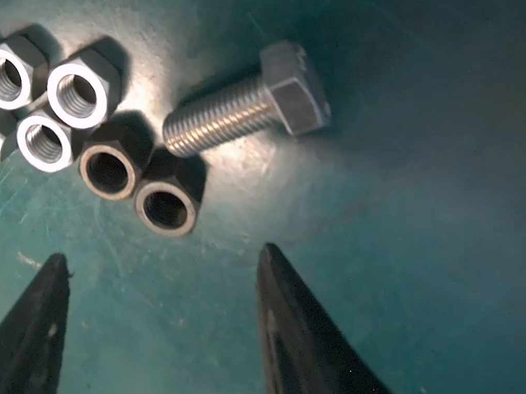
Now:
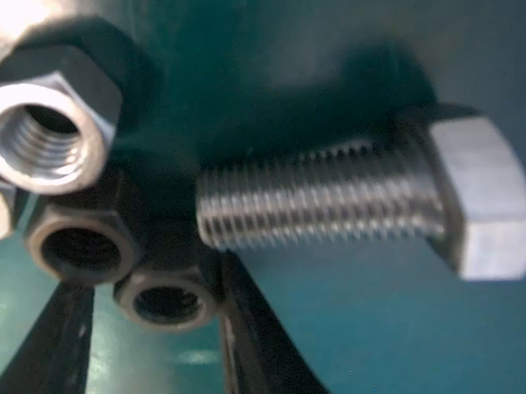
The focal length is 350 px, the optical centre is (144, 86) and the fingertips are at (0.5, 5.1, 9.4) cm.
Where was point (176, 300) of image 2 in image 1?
[171, 208]
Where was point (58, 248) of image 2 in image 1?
[97, 175]
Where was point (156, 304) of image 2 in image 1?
[159, 213]
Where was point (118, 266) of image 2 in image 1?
[128, 181]
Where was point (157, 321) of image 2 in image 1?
[163, 226]
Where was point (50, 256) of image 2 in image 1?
[92, 178]
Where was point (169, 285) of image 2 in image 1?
[159, 190]
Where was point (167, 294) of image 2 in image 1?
[167, 208]
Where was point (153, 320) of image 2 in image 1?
[161, 226]
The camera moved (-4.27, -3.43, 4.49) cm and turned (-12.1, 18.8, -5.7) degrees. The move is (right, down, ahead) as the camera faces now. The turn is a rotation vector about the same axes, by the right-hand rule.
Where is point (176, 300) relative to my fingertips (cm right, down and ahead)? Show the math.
Same point in image 1: (171, 208)
Lens distortion: small
With the camera's turn undone = (171, 208) rotated by (12.1, -18.8, 5.7) degrees = (47, 128)
Parallax in y = 128 − 300 = -172 px
Pixels from centre = 128 − 86 = 42 px
Depth = (focal length × move down − pixels from centre × move ahead) ÷ parallax = (350 × (-3.43) − 42 × 4.49) ÷ (-172) = (-1200.5 − 188.58) ÷ (-172) = -1389.08 ÷ (-172) = 8.1 cm
Right of the camera ≈ 0.7 cm
Down from the camera ≈ 4.6 cm
Offset = (right, down, depth) − fingertips = (0.7, 4.6, 8.1) − (0.5, 5.1, 9.4) = (0.2, -0.5, -1.3) cm
Between the fingers? maybe
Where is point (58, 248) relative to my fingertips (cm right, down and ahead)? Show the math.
Same point in image 1: (97, 175)
Lens distortion: small
With the camera's turn undone = (97, 175) rotated by (12.1, -18.8, 5.7) degrees = (-33, 93)
Parallax in y = 93 − 248 = -155 px
Pixels from centre = 93 − 86 = 7 px
Depth = (focal length × move down − pixels from centre × move ahead) ÷ parallax = (350 × (-3.43) − 7 × 4.49) ÷ (-155) = (-1200.5 − 31.43) ÷ (-155) = -1231.93 ÷ (-155) = 7.9 cm
Right of the camera ≈ -2.0 cm
Down from the camera ≈ 3.4 cm
Offset = (right, down, depth) − fingertips = (-2.0, 3.4, 7.9) − (0.5, 5.1, 9.4) = (-2.5, -1.7, -1.5) cm
Between the fingers? no
